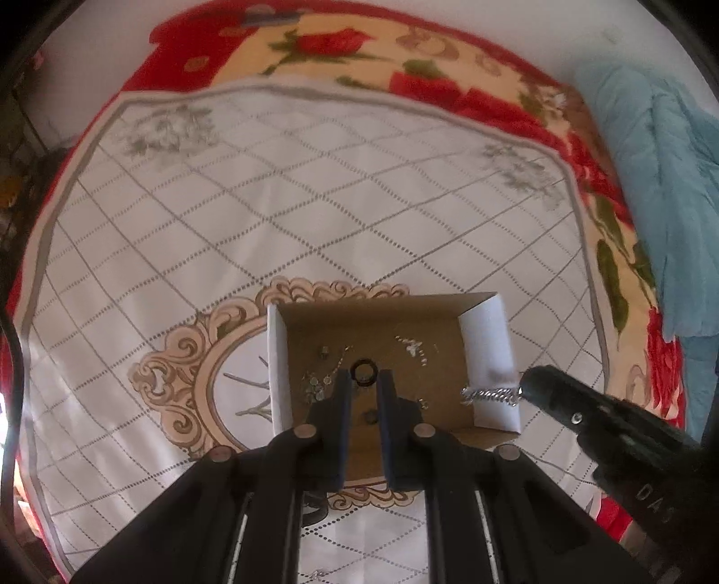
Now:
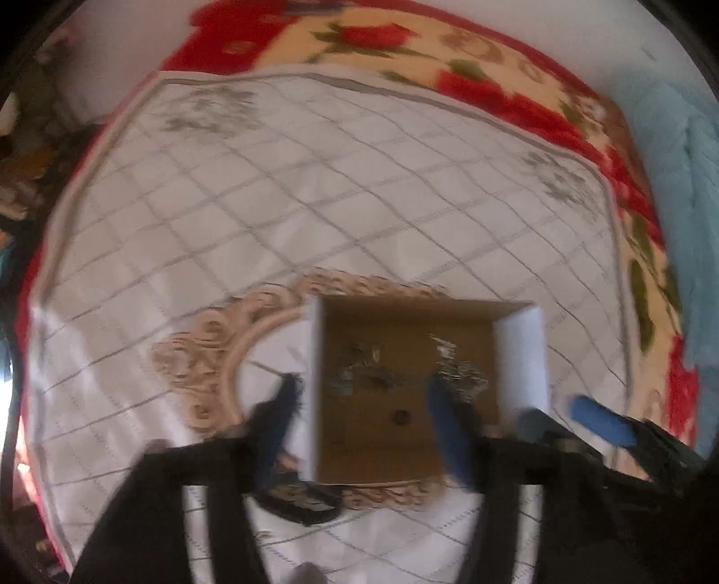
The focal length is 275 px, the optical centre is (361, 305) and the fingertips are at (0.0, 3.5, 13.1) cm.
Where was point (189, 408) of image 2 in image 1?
[170, 424]
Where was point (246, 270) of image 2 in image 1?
[212, 285]
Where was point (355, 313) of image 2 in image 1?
[316, 319]
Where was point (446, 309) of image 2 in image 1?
[407, 306]
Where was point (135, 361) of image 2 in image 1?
[115, 384]
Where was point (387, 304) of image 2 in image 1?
[346, 307]
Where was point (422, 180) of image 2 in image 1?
[378, 183]
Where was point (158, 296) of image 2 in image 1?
[131, 318]
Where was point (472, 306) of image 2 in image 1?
[433, 301]
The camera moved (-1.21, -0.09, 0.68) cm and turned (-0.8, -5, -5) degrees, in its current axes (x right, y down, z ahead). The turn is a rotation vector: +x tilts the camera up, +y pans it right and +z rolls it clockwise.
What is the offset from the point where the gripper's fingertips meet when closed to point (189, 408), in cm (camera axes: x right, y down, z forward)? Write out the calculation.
Same point in image 1: (170, 424)
Lens distortion: too large to triangulate
Depth by eye ≈ 19.6 cm
Right of the camera ≈ -15.2 cm
Down from the camera ≈ 9.1 cm
Offset = (right, down, depth) - fingertips = (-15.2, 9.1, 19.6) - (0.0, 3.5, 13.1) = (-15.2, 5.6, 6.5) cm
Between the fingers? no
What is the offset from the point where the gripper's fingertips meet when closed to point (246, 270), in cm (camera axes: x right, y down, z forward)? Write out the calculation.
Same point in image 1: (212, 285)
Lens distortion: too large to triangulate
Depth by eye ≈ 23.6 cm
Right of the camera ≈ -10.6 cm
Down from the camera ≈ -3.2 cm
Offset = (right, down, depth) - fingertips = (-10.6, -3.2, 23.6) - (0.0, 3.5, 13.1) = (-10.6, -6.7, 10.5) cm
Between the fingers? no
